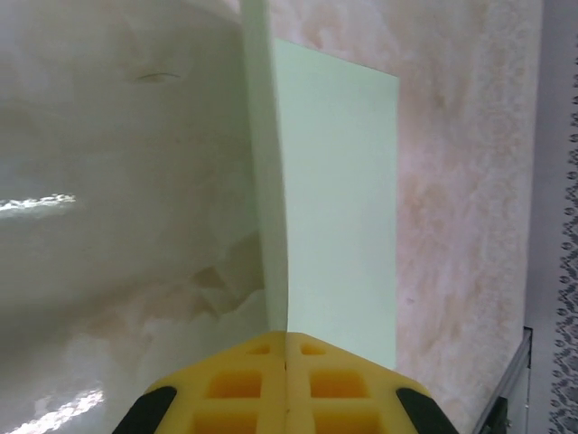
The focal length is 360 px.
(1) Hey, which is nearer the camera, the sheet at (x=336, y=199) or the surface at (x=194, y=383)?
Options: the sheet at (x=336, y=199) | the surface at (x=194, y=383)
Solution: the surface at (x=194, y=383)
(2) Less than 2 inches between the lens and the surface at (x=301, y=354)?
Options: Yes | No
Solution: No
(3) The surface at (x=209, y=318): less than 10 inches from camera?
Options: No | Yes
Solution: Yes
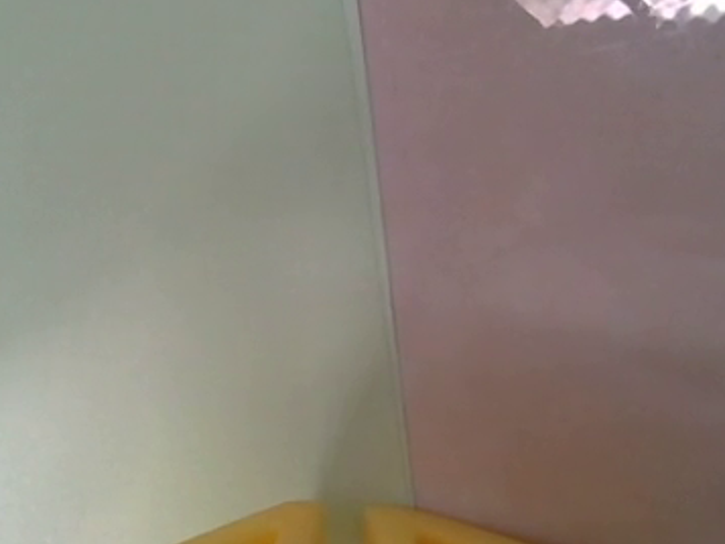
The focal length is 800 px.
(4) Less than 2 inches between the lens and the sheet at (x=45, y=147)?
Options: No | Yes
Solution: No
(5) The surface at (x=33, y=118): less than 5 inches from camera?
Options: Yes | No
Solution: Yes
